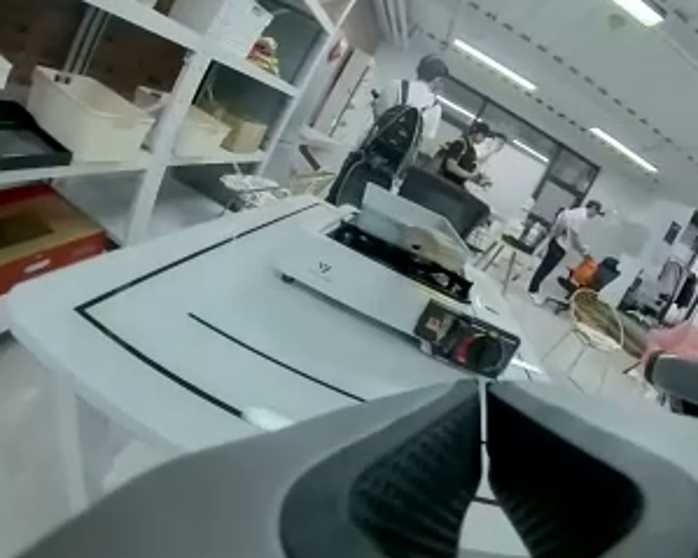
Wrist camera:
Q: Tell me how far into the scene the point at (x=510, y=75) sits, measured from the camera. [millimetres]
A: 3578 millimetres
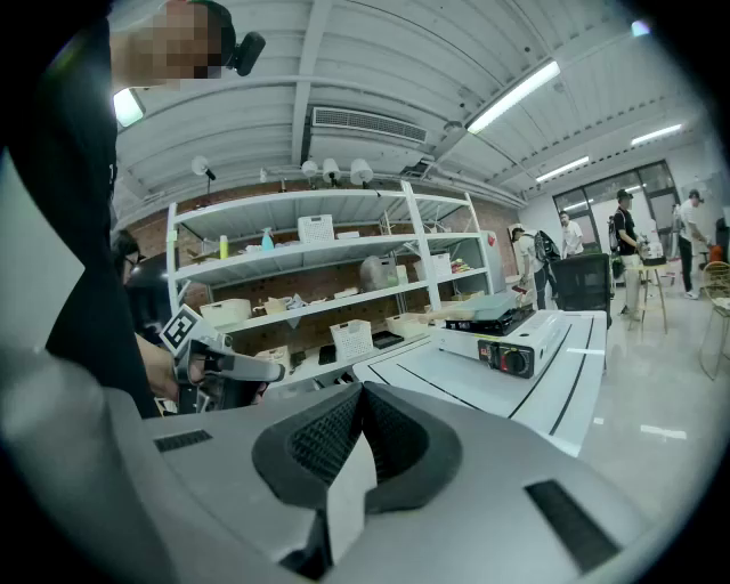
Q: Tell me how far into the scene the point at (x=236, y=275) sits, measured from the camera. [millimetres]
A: 1265 millimetres
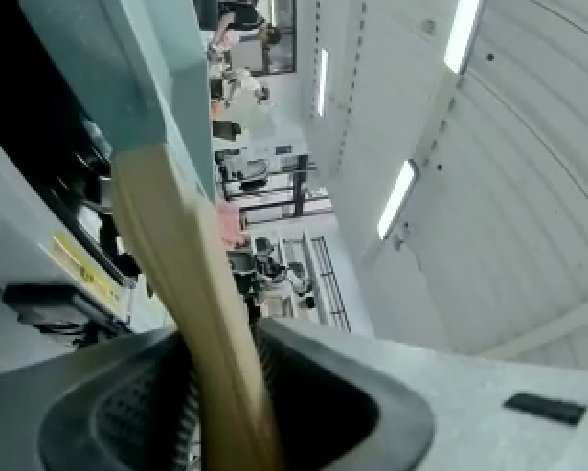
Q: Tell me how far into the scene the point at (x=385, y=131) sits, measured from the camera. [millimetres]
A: 3579 millimetres
